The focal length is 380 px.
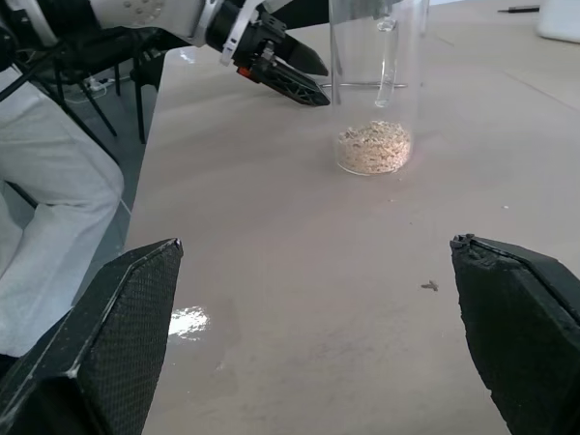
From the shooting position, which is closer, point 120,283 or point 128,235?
point 120,283

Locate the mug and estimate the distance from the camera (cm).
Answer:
(379, 81), 24.9 cm

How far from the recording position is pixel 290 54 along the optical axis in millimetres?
398

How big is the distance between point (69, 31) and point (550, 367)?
0.397 meters

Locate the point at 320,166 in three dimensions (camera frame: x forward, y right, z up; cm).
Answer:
(31.0, 2.4, 4.1)

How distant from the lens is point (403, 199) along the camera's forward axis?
26.3 cm

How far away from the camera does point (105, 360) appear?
0.194 ft

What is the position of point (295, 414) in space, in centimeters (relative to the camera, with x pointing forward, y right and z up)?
(15.7, 0.2, -8.2)

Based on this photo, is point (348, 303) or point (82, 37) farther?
point (82, 37)

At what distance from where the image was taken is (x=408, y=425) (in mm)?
143

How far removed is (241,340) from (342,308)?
0.177ft

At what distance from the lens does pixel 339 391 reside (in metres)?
0.162

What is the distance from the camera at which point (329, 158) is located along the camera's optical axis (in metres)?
0.319

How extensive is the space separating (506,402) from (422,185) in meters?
0.213

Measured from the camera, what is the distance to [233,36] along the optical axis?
35.9cm

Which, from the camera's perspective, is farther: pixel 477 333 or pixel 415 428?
pixel 415 428

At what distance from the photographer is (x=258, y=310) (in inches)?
7.98

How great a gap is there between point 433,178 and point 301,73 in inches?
7.33
